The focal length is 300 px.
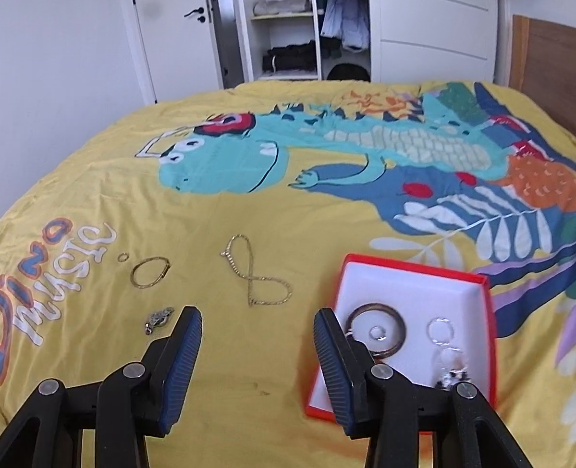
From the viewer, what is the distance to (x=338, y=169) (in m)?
0.603

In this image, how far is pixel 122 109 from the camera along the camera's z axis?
1951 millimetres

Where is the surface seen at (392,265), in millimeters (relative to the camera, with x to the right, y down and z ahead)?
(136, 41, 369)

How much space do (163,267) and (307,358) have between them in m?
0.262

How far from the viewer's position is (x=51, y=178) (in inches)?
30.48

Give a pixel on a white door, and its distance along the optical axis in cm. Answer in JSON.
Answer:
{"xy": [174, 12], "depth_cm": 151.6}

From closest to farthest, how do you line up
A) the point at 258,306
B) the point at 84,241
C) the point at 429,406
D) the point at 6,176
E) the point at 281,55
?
the point at 429,406 < the point at 258,306 < the point at 84,241 < the point at 6,176 < the point at 281,55

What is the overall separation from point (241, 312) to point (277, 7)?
5.522 feet

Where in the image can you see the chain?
(258, 279)

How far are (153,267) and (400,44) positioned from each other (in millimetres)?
1533

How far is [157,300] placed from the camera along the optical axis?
1.262 feet

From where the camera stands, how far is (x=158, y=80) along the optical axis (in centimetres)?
203.3

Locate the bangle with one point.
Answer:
(150, 272)

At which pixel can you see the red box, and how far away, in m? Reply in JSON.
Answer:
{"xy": [486, 310], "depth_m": 0.307}

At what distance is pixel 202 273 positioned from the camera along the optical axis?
419mm

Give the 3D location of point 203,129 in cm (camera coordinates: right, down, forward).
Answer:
(-25.5, -32.6, 84.9)

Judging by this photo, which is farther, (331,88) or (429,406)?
(331,88)

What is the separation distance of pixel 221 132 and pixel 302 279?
0.577m

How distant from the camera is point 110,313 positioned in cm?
36.1

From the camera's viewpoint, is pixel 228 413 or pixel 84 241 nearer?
pixel 228 413

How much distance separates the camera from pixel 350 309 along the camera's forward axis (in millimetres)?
359
